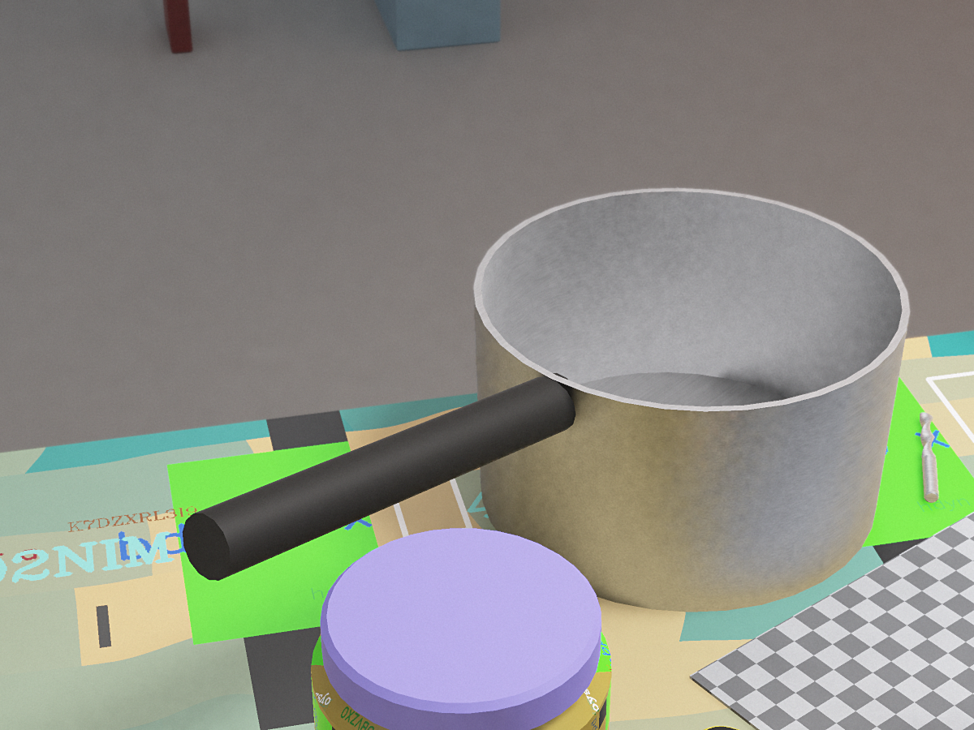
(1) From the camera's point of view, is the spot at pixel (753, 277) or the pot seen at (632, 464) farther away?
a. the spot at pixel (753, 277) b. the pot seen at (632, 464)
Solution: a. the spot at pixel (753, 277)
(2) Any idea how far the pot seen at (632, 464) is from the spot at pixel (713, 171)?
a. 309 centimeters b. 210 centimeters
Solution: b. 210 centimeters
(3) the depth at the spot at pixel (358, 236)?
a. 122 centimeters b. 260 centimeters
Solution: b. 260 centimeters
